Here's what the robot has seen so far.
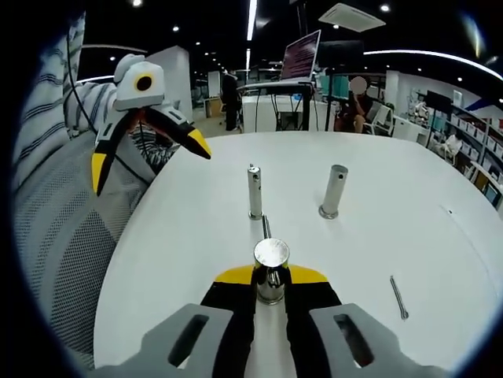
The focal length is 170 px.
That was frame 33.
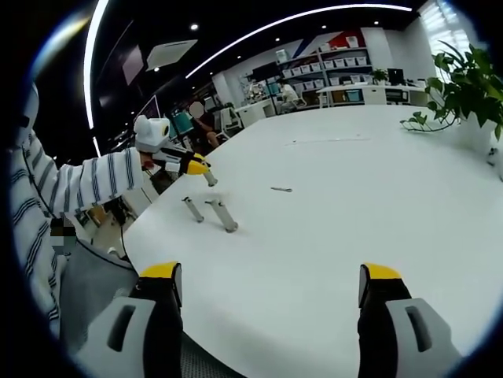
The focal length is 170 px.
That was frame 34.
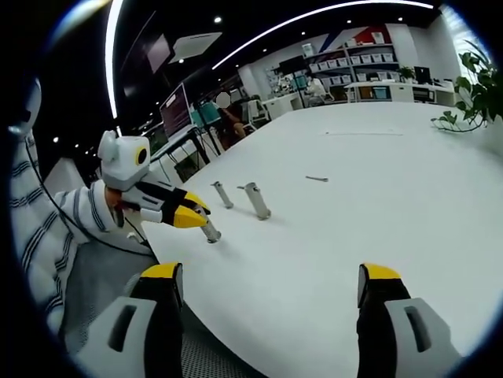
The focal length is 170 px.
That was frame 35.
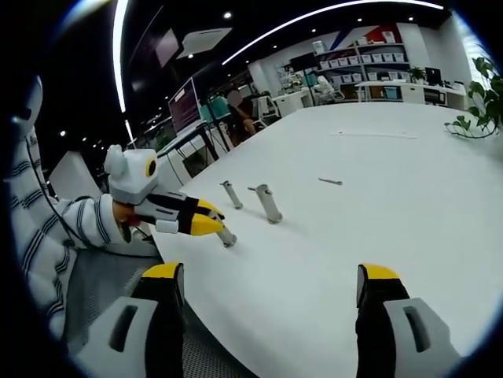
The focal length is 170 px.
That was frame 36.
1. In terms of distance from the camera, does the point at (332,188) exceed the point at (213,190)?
no
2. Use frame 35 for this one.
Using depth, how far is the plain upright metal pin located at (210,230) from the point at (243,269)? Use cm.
8.5 cm
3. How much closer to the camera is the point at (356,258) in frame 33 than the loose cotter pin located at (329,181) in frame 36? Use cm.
15.9 cm
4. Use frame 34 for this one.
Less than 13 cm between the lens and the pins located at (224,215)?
no
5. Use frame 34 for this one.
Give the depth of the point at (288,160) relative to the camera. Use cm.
45.1 cm
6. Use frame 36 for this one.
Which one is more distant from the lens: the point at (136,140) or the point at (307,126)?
the point at (136,140)
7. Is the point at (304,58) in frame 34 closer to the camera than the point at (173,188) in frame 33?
no
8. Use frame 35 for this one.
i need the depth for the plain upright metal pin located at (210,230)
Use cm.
25.4 cm
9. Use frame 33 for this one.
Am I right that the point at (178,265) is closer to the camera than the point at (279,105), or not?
yes
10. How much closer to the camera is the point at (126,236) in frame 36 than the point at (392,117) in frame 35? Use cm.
25.9 cm
